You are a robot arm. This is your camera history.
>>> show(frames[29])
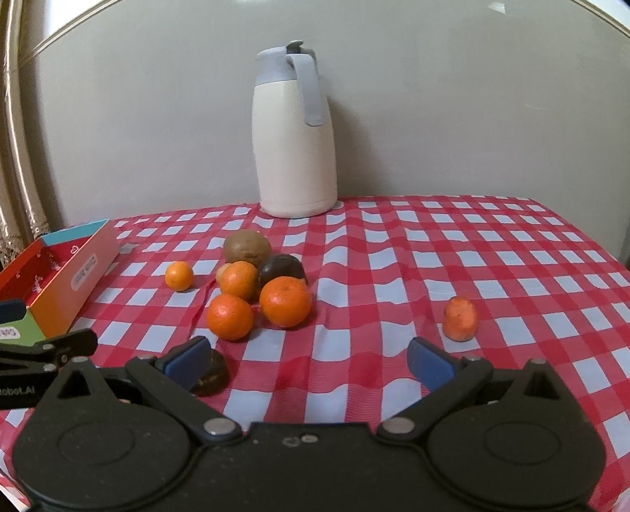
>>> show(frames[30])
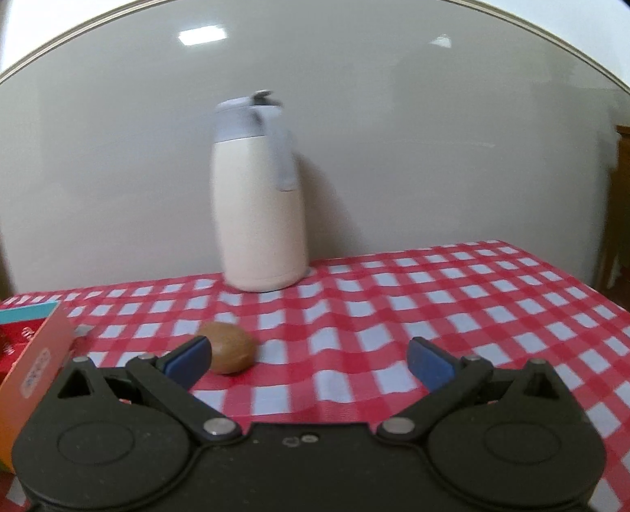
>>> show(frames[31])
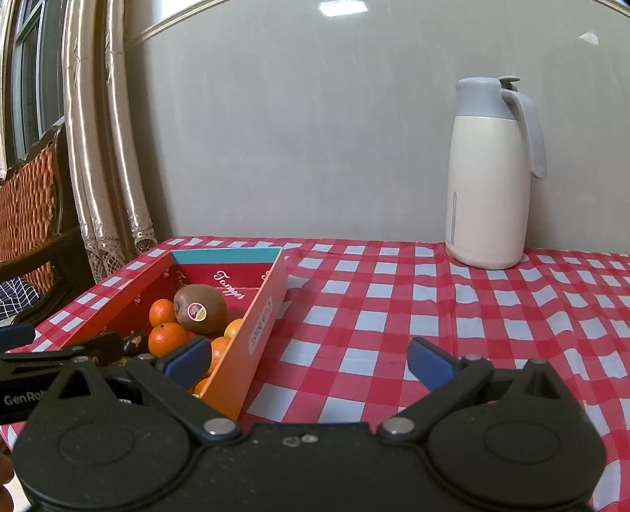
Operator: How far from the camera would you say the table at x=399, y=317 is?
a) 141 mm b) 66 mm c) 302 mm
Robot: c
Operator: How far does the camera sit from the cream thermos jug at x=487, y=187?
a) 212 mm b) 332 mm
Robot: b
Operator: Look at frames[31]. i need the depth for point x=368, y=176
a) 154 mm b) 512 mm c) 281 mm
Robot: b
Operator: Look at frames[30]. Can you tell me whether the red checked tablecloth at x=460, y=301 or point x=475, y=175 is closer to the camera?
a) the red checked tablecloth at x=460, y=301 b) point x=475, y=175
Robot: a
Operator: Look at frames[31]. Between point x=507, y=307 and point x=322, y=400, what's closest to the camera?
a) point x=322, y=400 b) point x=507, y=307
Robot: a
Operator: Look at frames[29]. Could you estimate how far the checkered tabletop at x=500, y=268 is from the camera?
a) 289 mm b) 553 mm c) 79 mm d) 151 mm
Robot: a
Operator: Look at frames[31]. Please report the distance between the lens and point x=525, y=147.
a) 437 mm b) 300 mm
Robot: b
